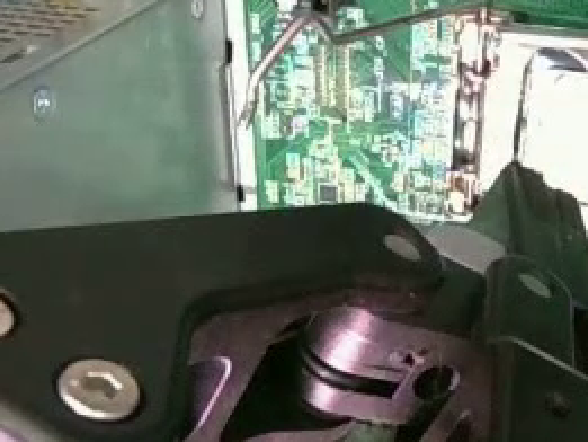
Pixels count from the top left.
Query: For this image, determine the depth of the surface at (x=127, y=104).
Result: 19.0 cm
Query: For this image, determine the depth of the surface at (x=68, y=21).
Result: 18.4 cm
Query: For this image, determine the depth of the surface at (x=577, y=149).
Result: 19.5 cm
Query: For this image, determine the depth of the surface at (x=539, y=323).
Result: 10.9 cm
Query: For this image, determine the depth of the retention lever at pixel (x=334, y=46).
Result: 21.1 cm
Query: For this image, determine the depth of the surface at (x=154, y=149).
Result: 20.3 cm
Query: Does the surface at (x=300, y=152) fall at a range of less than 43 cm from the camera?
Result: yep
